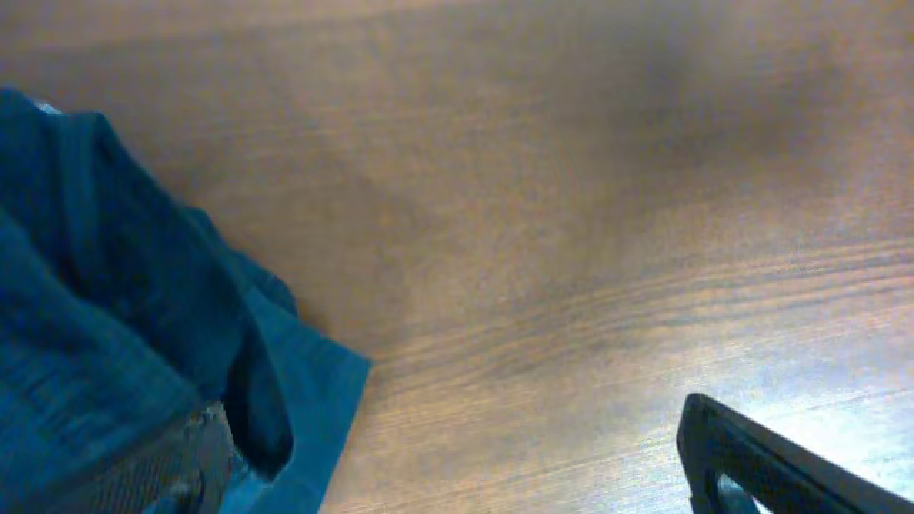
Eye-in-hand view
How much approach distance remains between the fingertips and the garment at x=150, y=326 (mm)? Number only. 92
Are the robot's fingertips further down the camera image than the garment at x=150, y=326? yes
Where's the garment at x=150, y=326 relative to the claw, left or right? left
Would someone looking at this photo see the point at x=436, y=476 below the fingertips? yes
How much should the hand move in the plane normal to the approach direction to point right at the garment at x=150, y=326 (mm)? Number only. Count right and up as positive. [-131, -40]
